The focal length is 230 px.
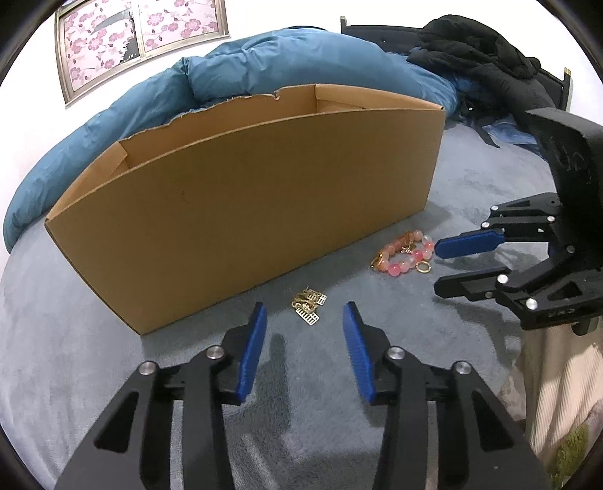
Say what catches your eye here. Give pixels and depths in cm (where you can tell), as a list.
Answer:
- teal duvet (263, 63): 35.2 cm
- open brown cardboard box (245, 210): 12.2 cm
- grey plush blanket (75, 377)

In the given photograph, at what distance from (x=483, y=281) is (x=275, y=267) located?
14.3 centimetres

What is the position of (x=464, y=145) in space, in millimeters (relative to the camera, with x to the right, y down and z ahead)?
(370, -246, 386)

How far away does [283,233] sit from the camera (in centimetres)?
14.7

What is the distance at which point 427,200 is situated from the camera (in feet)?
0.78

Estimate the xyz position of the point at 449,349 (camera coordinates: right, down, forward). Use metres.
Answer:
(0.096, 0.061, 0.119)

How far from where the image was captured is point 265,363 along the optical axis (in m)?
0.13

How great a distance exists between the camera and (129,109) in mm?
376

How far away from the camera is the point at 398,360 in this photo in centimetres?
7.1

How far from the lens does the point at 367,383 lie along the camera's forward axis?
7.0 cm

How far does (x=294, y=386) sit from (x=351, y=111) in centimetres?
15.8

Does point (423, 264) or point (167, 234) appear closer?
point (167, 234)

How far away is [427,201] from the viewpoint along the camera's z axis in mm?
236

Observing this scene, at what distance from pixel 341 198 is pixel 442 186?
0.20 meters

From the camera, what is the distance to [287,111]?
29.1 cm

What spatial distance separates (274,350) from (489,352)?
0.488ft

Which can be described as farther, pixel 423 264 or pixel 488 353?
pixel 423 264
